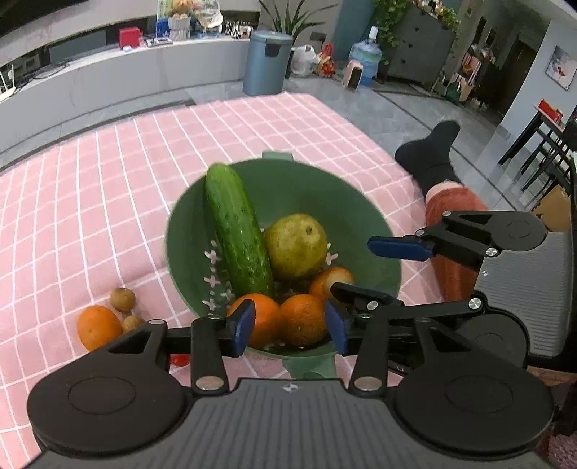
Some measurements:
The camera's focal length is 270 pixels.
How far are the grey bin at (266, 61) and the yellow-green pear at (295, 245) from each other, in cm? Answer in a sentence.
Measured in 3D, the distance from the grey bin at (266, 61) to the yellow-green pear at (295, 245) is 142.9 centimeters.

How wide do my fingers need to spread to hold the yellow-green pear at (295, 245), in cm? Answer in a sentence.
For the yellow-green pear at (295, 245), the width is 5.4 centimeters.

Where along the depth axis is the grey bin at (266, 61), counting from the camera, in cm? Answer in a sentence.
Measured from the camera, the grey bin at (266, 61) is 124.3 centimeters away.

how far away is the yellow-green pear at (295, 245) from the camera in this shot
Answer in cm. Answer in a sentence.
The z-distance from the camera to the yellow-green pear at (295, 245) is 22.8 centimeters.

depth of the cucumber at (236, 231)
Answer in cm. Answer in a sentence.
From where the picture was taken, the cucumber at (236, 231) is about 21.7 centimeters away.

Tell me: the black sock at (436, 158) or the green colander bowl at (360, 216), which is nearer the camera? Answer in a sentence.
Between the black sock at (436, 158) and the green colander bowl at (360, 216), the one more in the foreground is the green colander bowl.

